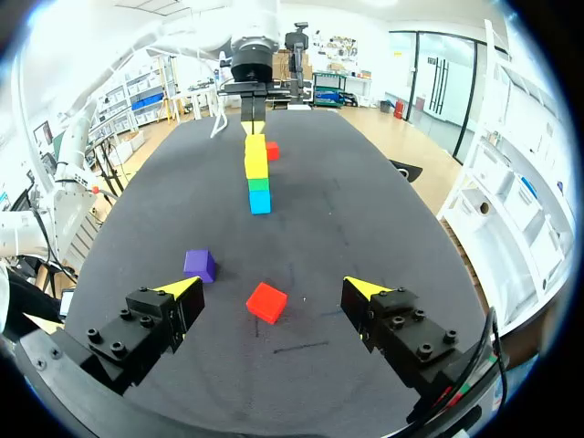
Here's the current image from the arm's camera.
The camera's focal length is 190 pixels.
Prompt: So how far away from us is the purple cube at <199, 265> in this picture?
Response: 0.2 m

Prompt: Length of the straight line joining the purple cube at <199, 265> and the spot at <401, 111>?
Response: 4.9 m

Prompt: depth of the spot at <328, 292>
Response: 0.2 m

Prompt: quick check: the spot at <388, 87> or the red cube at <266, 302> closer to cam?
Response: The red cube at <266, 302>

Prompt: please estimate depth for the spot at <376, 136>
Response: 2.5 m

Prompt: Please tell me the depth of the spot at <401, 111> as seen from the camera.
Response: 3.4 m

